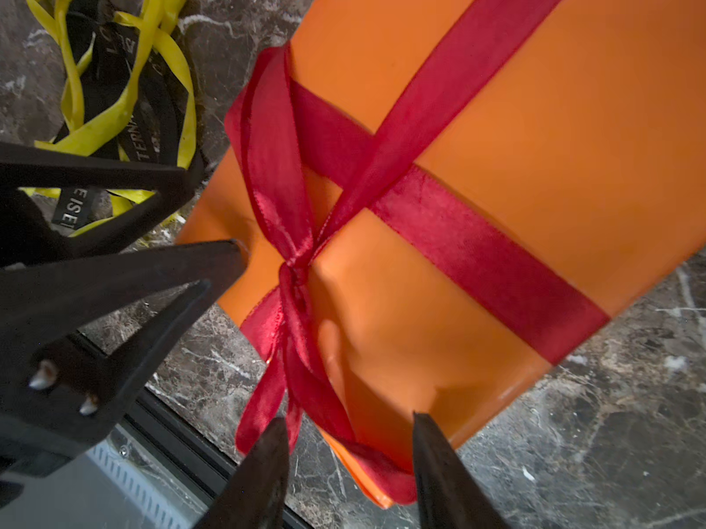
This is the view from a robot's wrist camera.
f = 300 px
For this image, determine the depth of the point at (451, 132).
Maybe 9.2 centimetres.
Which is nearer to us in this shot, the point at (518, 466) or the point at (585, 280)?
Pretty sure it's the point at (585, 280).
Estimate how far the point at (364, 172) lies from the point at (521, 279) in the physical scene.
About 5.7 centimetres apart.
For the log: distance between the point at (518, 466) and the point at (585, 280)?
Around 17.1 centimetres, point to point.
